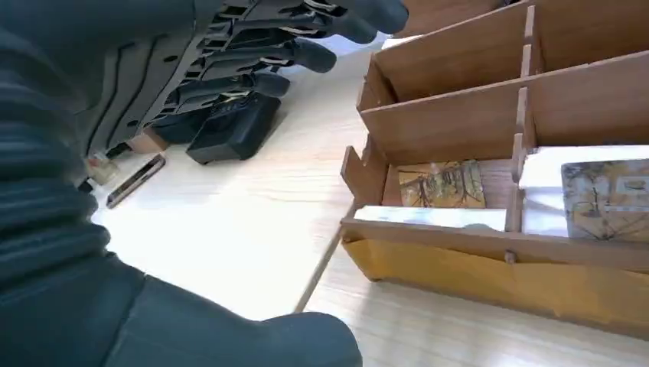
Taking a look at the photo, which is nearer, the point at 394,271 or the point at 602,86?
the point at 602,86

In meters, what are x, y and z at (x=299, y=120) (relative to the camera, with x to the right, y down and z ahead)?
(-0.040, -0.109, 0.557)

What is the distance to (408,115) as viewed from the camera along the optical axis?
0.212m

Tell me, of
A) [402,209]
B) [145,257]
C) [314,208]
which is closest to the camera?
[402,209]

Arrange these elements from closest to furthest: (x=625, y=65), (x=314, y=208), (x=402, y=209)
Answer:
(x=625, y=65)
(x=402, y=209)
(x=314, y=208)

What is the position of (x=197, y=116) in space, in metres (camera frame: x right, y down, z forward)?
(-0.264, -0.144, 0.692)

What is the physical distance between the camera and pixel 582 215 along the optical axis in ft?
0.401

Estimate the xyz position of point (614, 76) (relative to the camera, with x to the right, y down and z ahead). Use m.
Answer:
(0.130, -0.049, 0.147)

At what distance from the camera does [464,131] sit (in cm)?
20.4

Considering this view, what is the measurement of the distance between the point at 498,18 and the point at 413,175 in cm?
10.8

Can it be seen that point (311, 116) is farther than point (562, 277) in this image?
Yes

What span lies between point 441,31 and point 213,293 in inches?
12.03

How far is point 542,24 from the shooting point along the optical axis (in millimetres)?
185

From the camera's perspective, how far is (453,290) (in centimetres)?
20.6

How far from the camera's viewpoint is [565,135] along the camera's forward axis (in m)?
0.177

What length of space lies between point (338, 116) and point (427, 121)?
29.1 cm

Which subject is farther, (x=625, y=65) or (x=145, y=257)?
(x=145, y=257)

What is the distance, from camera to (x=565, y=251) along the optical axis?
136mm

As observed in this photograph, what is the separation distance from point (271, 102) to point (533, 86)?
0.467 m

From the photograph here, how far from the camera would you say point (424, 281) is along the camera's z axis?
215 mm

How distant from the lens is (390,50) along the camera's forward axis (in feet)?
0.771

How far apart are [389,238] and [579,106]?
11.8 cm

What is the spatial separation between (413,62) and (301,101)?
15.83 inches
